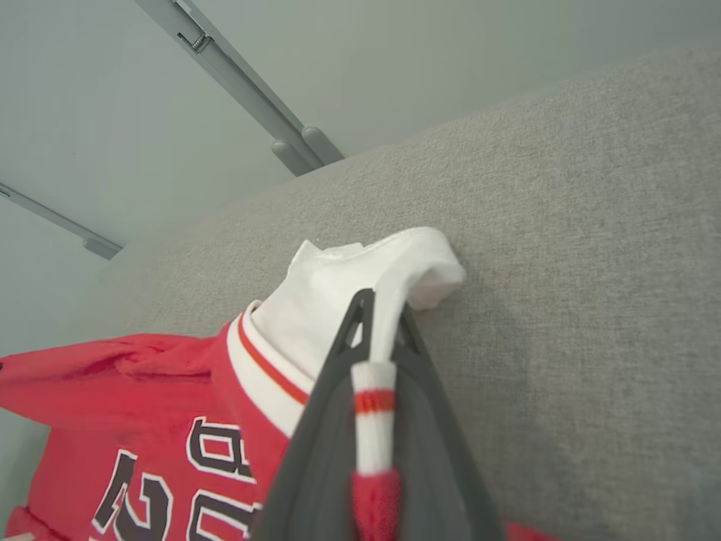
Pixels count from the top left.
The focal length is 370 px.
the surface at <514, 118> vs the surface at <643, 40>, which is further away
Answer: surface at <643, 40>
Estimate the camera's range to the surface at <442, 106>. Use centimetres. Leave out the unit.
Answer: 52
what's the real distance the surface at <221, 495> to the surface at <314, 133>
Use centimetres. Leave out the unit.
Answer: 57
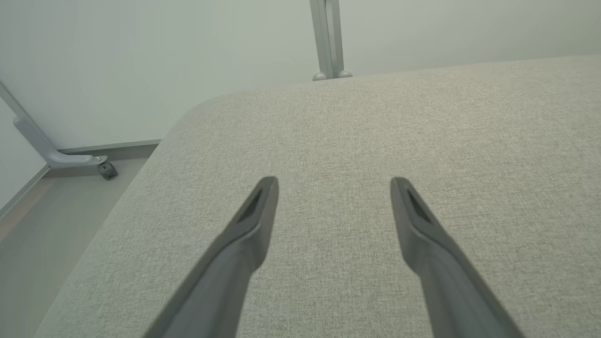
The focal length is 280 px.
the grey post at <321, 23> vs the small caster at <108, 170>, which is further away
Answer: small caster
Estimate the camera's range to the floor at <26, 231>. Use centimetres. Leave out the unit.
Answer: 83
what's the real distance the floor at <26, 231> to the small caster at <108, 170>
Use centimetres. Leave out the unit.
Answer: 27
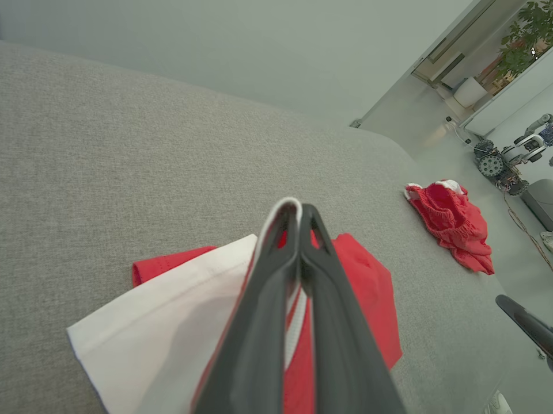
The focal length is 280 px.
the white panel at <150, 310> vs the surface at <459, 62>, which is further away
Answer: surface at <459, 62>
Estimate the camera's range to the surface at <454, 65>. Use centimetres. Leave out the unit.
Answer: 333
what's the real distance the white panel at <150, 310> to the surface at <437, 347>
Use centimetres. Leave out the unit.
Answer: 30
